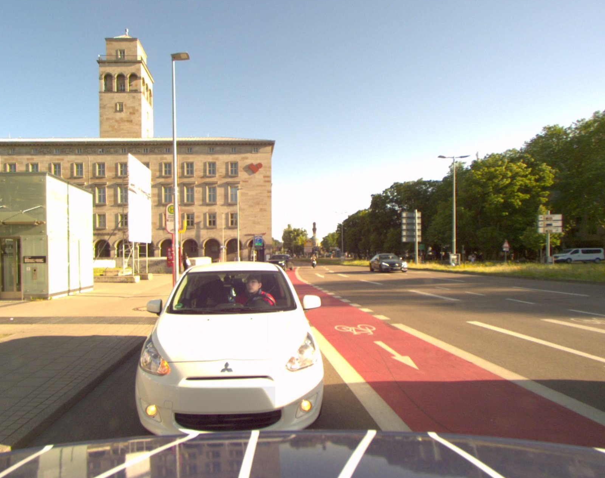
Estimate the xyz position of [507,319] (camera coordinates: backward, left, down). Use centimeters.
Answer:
(-873, -470, 192)

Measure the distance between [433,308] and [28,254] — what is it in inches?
506

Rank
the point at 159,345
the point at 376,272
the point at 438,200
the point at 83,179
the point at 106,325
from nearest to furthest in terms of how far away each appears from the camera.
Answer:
the point at 159,345, the point at 106,325, the point at 376,272, the point at 83,179, the point at 438,200

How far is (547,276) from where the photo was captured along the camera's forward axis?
17.9 m

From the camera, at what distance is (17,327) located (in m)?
6.76

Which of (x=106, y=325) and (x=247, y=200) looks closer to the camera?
(x=106, y=325)

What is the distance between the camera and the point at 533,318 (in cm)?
882

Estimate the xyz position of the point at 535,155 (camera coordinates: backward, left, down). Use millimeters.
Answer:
(-74400, -43884, -15805)

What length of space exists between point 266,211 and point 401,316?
48.2m

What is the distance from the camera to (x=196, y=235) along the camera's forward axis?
54145 millimetres

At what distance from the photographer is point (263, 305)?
447 cm

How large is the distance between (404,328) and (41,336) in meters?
7.53

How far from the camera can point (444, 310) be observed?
32.6 feet

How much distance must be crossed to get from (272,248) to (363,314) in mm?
47159

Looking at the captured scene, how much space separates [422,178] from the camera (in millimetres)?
80217

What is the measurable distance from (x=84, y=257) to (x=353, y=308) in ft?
34.9

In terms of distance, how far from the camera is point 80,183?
51.3 meters

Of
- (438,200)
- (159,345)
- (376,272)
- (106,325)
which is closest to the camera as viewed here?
(159,345)

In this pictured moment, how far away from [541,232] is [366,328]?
4068 cm

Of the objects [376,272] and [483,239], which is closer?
[376,272]

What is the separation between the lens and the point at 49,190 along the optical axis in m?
10.6

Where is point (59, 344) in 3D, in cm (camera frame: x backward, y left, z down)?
(-562, 444, 192)
